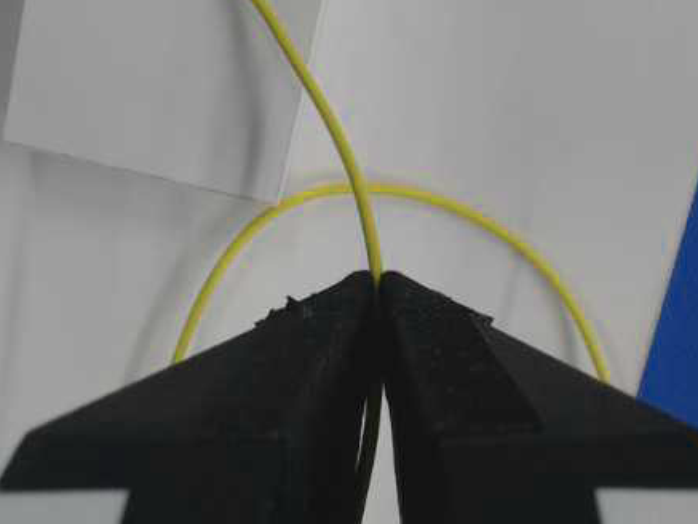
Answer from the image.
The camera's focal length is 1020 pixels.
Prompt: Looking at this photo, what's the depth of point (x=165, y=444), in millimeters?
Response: Roughly 76 millimeters.

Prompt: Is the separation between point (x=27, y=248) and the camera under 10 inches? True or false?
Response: True.

